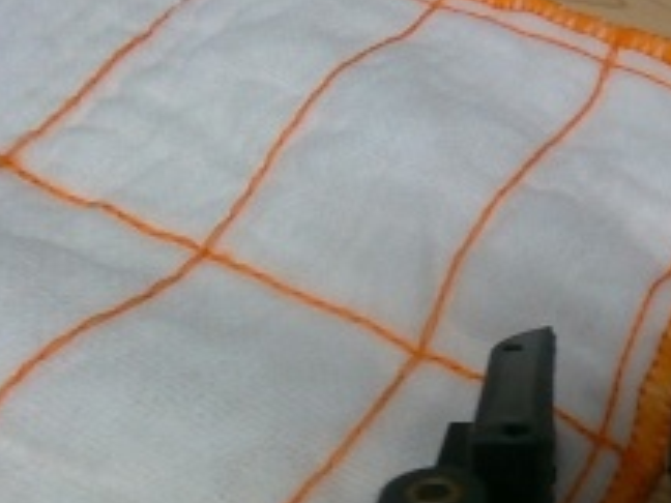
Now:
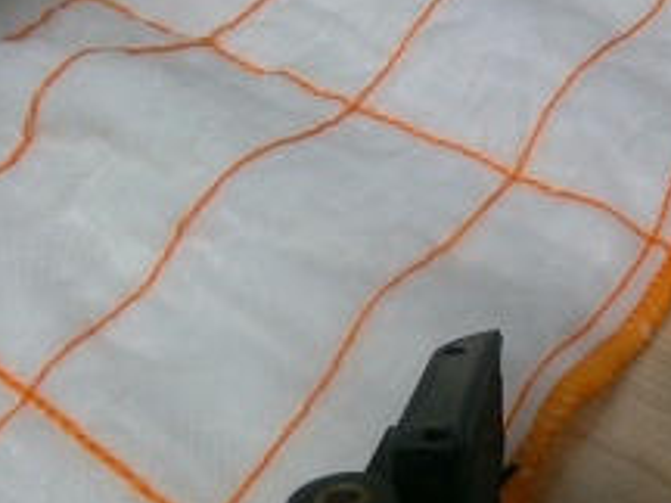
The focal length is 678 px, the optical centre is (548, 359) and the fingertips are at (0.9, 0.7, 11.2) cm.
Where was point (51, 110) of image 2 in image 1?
out of view
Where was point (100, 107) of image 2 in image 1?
out of view
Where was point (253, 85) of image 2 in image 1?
[61, 230]
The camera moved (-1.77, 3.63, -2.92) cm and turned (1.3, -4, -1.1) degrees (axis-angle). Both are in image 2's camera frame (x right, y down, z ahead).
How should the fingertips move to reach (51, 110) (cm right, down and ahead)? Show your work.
Same point in image 1: out of view, so can't triangulate
Estimated depth ~ 16.0 cm
Right of the camera ~ -11.9 cm
Down from the camera ~ -6.0 cm
Offset = (right, down, depth) - fingertips = (-11.9, -6.0, 16.0) - (0.9, 0.7, 11.2) = (-12.8, -6.7, 4.8) cm
Between the fingers? no
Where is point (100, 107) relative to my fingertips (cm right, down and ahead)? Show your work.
Same point in image 1: out of view, so can't triangulate
Estimated depth ~ 16.0 cm
Right of the camera = (x - centre x) * depth / focal length = (100 - 548) * 16.0 / 678 = -10.6 cm
Down from the camera = (y - centre y) * depth / focal length = (107 - 359) * 16.0 / 678 = -5.9 cm
Offset = (right, down, depth) - fingertips = (-10.6, -5.9, 16.0) - (0.9, 0.7, 11.2) = (-11.5, -6.6, 4.8) cm
Between the fingers? no
